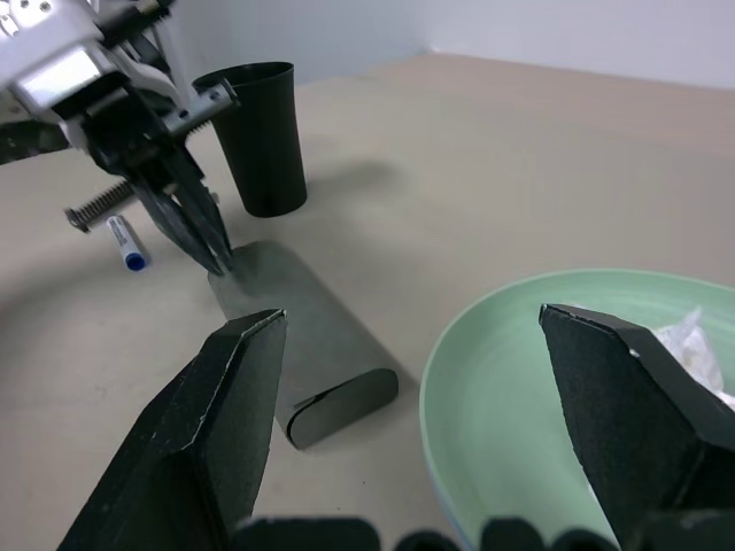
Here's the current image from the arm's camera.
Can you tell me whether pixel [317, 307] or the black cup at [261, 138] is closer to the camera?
It's pixel [317, 307].
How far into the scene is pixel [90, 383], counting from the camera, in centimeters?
About 26.3 centimeters from the camera.
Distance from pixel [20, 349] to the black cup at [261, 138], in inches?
The distance is about 8.8 inches.
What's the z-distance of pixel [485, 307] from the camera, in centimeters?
Somewhere near 22.5 centimeters.
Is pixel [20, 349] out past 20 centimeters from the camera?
yes
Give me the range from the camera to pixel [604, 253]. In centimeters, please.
That's 30.2 centimeters.
